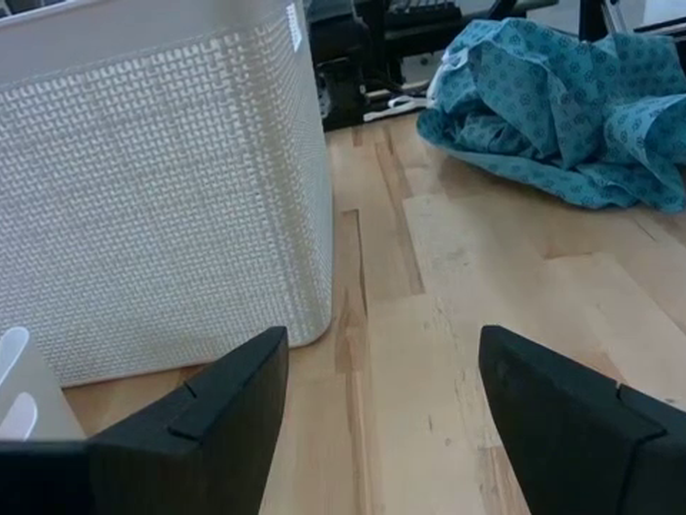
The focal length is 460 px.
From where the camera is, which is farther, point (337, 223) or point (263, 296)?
point (337, 223)

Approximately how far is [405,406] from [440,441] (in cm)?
2.9

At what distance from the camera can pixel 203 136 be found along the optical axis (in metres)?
0.240

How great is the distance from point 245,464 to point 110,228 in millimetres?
231

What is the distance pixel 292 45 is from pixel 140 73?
0.103 meters

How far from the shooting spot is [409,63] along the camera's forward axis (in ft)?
3.622

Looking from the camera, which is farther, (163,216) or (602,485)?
(163,216)

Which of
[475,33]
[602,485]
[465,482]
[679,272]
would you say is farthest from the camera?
[475,33]

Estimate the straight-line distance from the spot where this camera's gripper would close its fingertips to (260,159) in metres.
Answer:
0.165

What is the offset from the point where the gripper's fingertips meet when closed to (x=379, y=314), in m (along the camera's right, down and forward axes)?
(0.015, 0.020, 0.216)

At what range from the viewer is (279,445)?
0.252 meters

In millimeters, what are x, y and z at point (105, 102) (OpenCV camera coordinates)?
(-118, -77, 229)

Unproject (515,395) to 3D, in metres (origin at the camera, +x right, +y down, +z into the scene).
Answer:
(0.033, 0.026, 0.087)

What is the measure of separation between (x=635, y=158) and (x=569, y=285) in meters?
0.128

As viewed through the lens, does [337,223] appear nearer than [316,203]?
No

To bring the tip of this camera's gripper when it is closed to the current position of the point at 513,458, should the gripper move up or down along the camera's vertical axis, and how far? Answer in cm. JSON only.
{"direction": "down", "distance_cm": 1.9}

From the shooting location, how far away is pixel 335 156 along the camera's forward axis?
0.618 metres

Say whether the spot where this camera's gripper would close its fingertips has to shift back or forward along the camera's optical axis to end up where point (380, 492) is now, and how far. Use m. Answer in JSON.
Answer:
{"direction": "forward", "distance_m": 0.107}

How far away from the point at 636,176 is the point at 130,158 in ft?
1.214

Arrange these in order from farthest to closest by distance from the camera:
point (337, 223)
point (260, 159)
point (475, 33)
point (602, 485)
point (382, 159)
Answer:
point (382, 159)
point (475, 33)
point (337, 223)
point (260, 159)
point (602, 485)

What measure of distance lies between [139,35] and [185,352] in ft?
0.662

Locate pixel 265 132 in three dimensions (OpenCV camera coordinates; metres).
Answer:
(-0.041, -0.065, 0.242)

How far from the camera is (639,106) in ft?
1.142

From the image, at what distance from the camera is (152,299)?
29.6 centimetres

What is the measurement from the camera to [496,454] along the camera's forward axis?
0.721 ft

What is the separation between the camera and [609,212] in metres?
0.373

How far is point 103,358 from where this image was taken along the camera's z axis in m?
0.323
